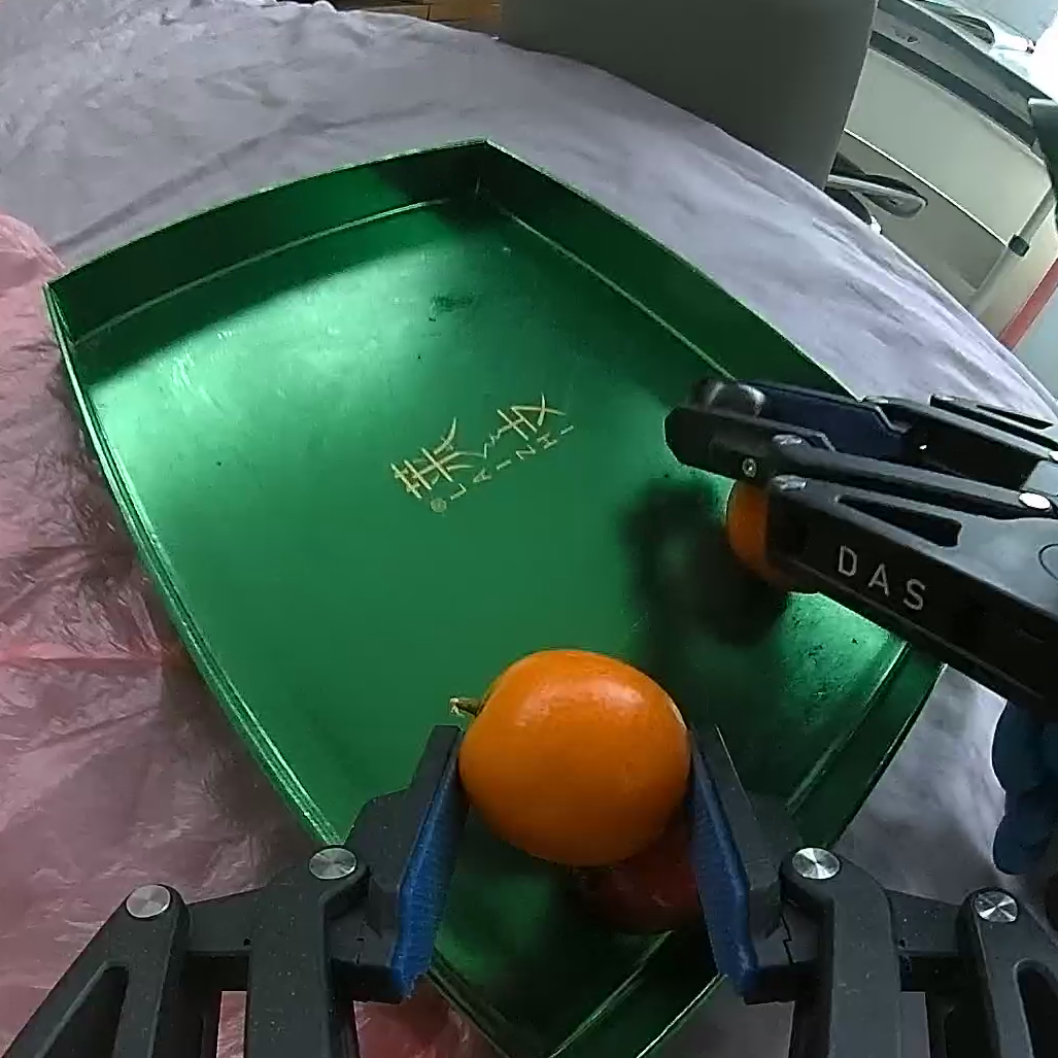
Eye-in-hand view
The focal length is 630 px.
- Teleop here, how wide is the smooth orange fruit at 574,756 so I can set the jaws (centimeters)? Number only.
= 3.7
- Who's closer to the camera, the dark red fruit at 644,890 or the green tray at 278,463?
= dark red fruit
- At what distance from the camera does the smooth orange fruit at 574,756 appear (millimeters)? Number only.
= 94
